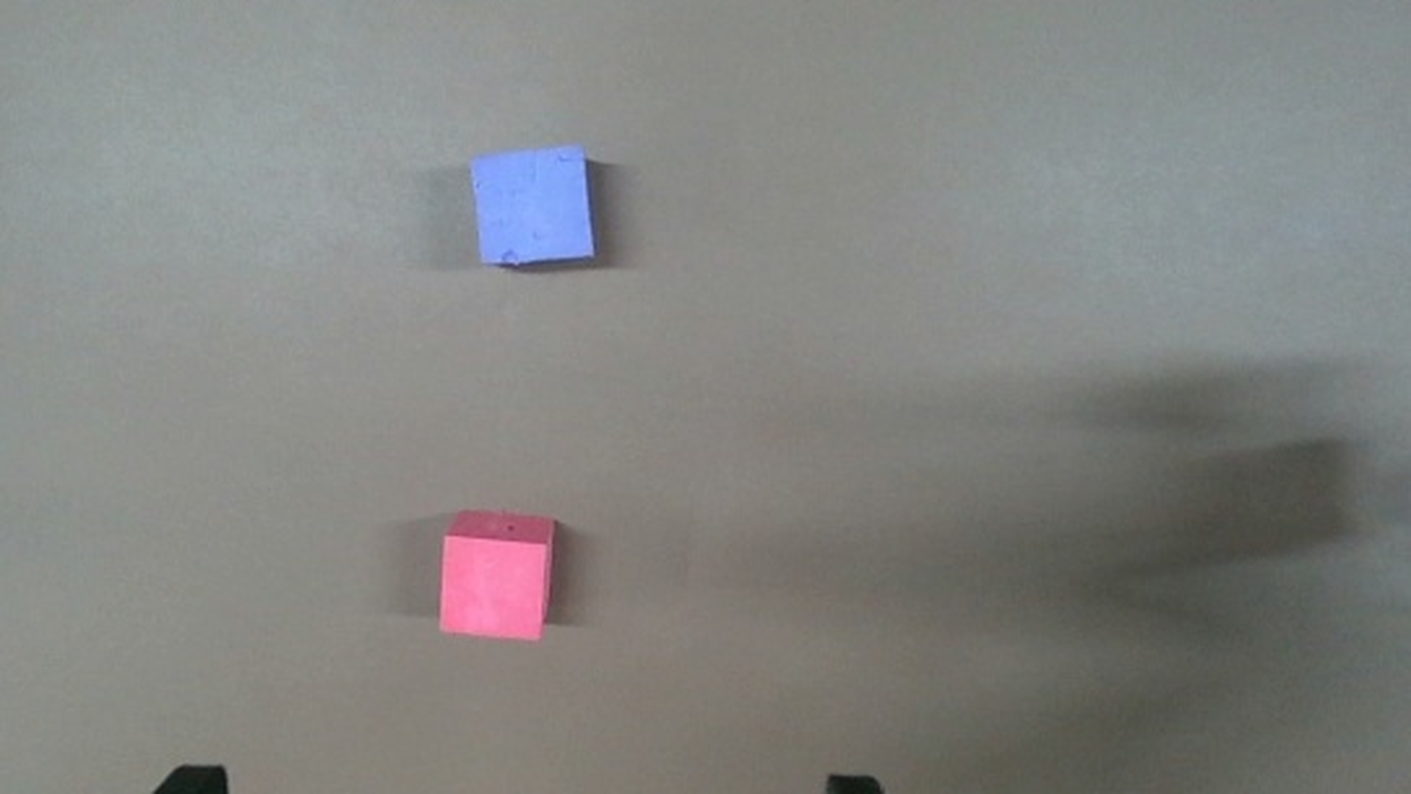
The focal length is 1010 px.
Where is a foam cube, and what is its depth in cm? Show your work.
Pixel: (498, 555)
Edge pixels: (490, 636), (501, 514)
Size in pixels = sqrt((501 - 490)**2 + (636 - 514)**2) = 122 px
Physical size ~ 7.4 cm
Distance from the camera = focal length * physical size / size in pixels = 1010 * 7.4 / 122 = 61.3 cm
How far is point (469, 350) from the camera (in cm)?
62.1
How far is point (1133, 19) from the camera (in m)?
0.577
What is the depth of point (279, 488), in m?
0.639
